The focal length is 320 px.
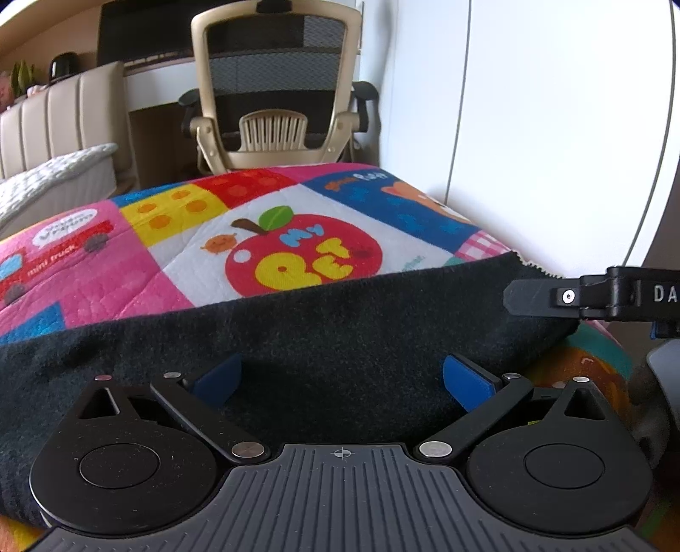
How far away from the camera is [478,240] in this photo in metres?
0.30

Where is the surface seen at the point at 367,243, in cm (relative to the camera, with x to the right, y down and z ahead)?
(2.2, -3.4, 28.2)

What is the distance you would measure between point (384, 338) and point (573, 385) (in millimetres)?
106

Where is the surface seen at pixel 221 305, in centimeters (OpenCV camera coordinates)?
(-6.8, 1.3, 17.1)

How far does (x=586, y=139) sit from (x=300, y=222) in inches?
12.68

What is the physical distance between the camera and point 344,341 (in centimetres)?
16.8

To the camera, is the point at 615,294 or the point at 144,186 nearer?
the point at 615,294

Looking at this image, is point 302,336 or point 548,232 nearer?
point 302,336

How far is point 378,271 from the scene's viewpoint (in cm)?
25.0

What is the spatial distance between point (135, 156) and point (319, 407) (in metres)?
1.38

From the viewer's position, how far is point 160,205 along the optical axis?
298 mm

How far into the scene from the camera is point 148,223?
0.27 m

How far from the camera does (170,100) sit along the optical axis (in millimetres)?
935

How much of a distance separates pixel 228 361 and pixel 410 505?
0.323ft

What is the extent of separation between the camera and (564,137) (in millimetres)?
276

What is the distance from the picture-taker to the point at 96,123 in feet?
2.69

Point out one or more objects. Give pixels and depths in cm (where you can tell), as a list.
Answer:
- white wall (553, 128): 28.9 cm
- black knitted garment (298, 340): 16.5 cm
- beige mesh office chair (276, 85)
- colourful patchwork quilt (298, 221): 30.1 cm
- padded headboard (55, 119)

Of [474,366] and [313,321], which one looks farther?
[313,321]
